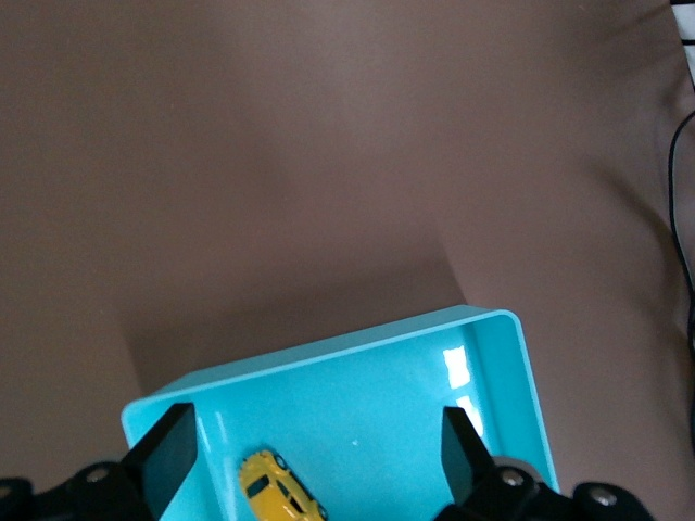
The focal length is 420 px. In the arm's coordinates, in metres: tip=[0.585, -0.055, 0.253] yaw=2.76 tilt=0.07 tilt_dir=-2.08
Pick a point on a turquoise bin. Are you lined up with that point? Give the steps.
Turquoise bin: at (349, 404)
Spot straight below the gripper: (334, 310)
Error right in the picture ≈ 0.013 m
Error up in the picture ≈ -0.096 m
Picture right, in the arm's axes = (cos(yaw), sin(yaw)) = (cos(2.76), sin(2.76)) = (-0.928, 0.372)
Picture up, in the arm's axes = (-sin(yaw), cos(yaw)) = (-0.372, -0.928)
Move = error right × picture right + error up × picture up = 0.013 × (-0.928, 0.372) + (-0.096) × (-0.372, -0.928) = (0.024, 0.094) m
Target = tip + move = (0.585, -0.055) + (0.024, 0.094) = (0.609, 0.039) m
Length of the move = √(0.024² + 0.094²) = 0.097 m
Lined up (within 0.02 m)? 0.097 ≥ 0.02, so no
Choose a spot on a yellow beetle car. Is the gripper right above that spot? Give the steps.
Yellow beetle car: at (276, 494)
Spot straight below the gripper: (334, 310)
Error right in the picture ≈ -0.057 m
Error up in the picture ≈ -0.167 m
Picture right, in the arm's axes = (cos(yaw), sin(yaw)) = (cos(2.76), sin(2.76)) = (-0.928, 0.372)
Picture up, in the arm's axes = (-sin(yaw), cos(yaw)) = (-0.372, -0.928)
Move = error right × picture right + error up × picture up = -0.057 × (-0.928, 0.372) + (-0.167) × (-0.372, -0.928) = (0.115, 0.134) m
Target = tip + move = (0.585, -0.055) + (0.115, 0.134) = (0.700, 0.079) m
Length of the move = √(0.115² + 0.134²) = 0.177 m
Lined up (within 0.02 m)? 0.177 ≥ 0.02, so no
